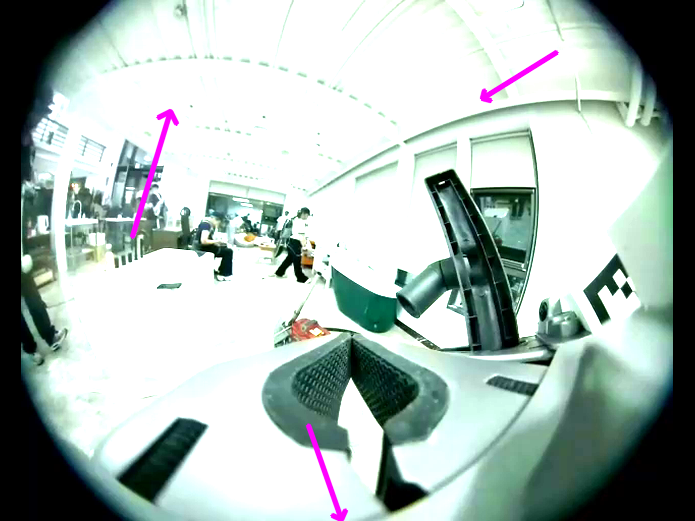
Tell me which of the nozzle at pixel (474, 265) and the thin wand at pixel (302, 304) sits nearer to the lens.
nozzle

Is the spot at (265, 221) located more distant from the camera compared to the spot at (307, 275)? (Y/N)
Y.

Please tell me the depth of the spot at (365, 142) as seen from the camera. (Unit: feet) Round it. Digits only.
8

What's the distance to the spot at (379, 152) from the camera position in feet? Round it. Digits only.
9

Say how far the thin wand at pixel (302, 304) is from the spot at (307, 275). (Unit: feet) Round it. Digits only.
9

